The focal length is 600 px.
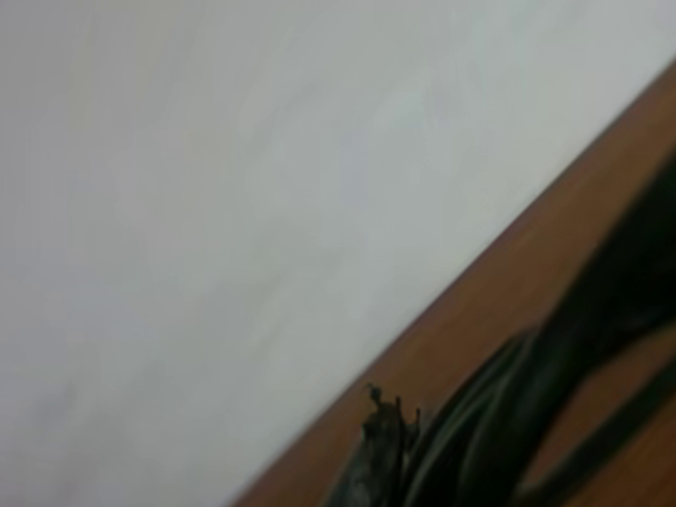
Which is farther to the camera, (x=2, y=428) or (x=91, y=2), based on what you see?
(x=2, y=428)

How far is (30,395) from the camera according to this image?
439 millimetres

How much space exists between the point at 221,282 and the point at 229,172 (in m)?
0.08

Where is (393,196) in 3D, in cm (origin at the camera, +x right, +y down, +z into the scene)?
(4.1, -4.2, 43.8)

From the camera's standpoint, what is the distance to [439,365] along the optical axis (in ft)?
1.47

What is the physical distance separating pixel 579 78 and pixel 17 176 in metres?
0.38

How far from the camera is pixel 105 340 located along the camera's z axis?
433 millimetres

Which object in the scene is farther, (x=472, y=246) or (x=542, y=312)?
(x=472, y=246)

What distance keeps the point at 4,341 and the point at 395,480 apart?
408mm

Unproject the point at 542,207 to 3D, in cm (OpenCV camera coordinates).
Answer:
(16.3, -3.6, 45.9)

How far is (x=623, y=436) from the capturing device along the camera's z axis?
32.0 cm

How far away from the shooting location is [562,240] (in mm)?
426

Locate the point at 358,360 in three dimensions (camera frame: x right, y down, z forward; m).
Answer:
(0.018, 0.088, 0.501)

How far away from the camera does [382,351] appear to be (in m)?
0.50

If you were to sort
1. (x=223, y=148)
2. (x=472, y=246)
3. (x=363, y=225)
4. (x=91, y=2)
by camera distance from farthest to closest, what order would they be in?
(x=472, y=246), (x=363, y=225), (x=223, y=148), (x=91, y=2)

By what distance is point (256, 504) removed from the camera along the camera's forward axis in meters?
0.51

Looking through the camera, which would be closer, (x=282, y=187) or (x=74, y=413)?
(x=282, y=187)

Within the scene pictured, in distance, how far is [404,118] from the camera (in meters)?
0.41

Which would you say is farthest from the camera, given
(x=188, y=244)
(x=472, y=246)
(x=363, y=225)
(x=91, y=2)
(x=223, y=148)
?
(x=472, y=246)

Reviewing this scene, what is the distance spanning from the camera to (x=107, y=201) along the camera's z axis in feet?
1.27

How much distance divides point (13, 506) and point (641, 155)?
52.7 cm

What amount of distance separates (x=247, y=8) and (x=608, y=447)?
1.069 feet

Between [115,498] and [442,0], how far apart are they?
17.53 inches
